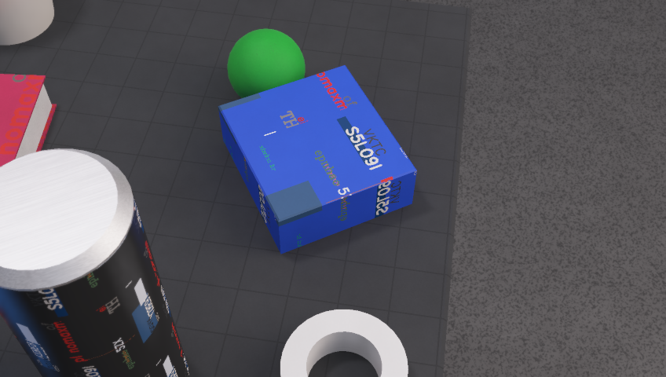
Is the spot at pixel 97,376 in front of the ball at 264,62, as seen from the camera?
Answer:
Yes
Report the depth value at the box at 316,157. Say it as you would aloud.
Answer:
Thirty-nine centimetres
Kindly provide the distance between the box at 316,157 and the ball at 264,62. Say it as you would aloud.
Answer:
Six centimetres
